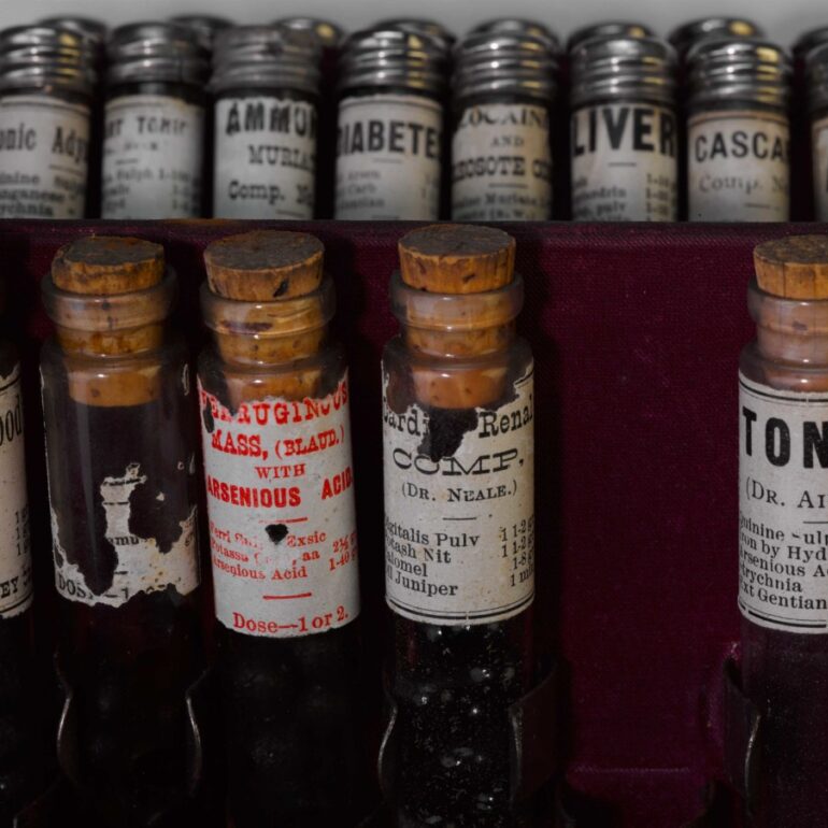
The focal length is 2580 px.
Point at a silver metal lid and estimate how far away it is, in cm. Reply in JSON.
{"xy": [266, 59], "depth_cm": 40.1}
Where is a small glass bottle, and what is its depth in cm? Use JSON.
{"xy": [154, 123], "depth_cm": 40.6}
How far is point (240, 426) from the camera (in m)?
0.33
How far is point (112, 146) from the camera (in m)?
0.41
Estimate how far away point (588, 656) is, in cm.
36.8
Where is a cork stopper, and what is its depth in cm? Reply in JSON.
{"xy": [265, 266], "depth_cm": 32.8}
